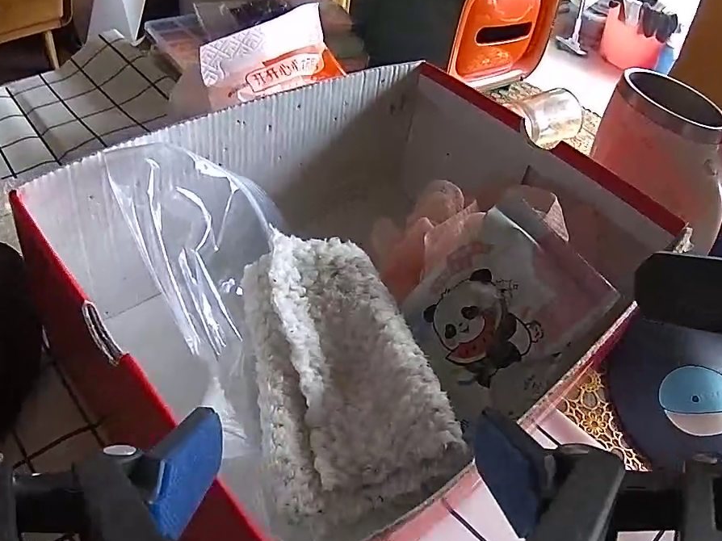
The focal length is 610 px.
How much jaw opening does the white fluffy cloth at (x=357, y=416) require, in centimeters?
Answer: 7.4
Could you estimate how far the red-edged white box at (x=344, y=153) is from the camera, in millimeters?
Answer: 399
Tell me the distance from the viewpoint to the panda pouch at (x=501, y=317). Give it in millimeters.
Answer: 291
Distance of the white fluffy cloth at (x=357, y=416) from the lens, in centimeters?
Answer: 25.6
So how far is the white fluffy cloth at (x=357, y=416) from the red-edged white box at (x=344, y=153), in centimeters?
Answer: 20.1
